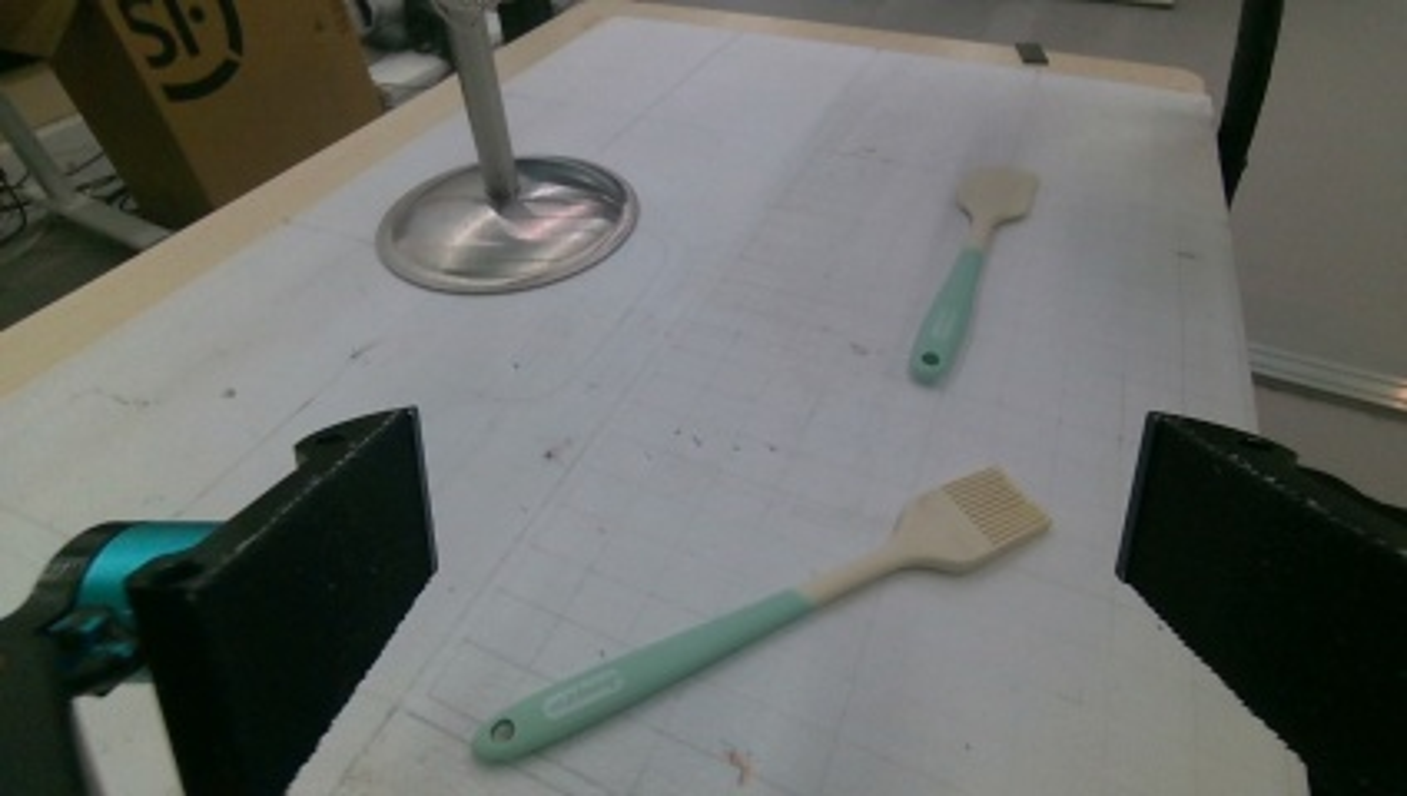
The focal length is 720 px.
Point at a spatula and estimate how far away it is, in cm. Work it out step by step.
Pixel: (973, 519)
Edge pixels: (484, 724), (1026, 498)
Size in pixels = √((1026 - 484)² + (724 - 498)²) = 587 px
Actual size ≈ 19.9 cm
Distance = focal length × actual size / size in pixels = 720 × 19.9 / 587 = 24.4 cm
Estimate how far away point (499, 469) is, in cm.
28.4
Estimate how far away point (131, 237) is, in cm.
143.2
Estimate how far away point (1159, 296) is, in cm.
35.6
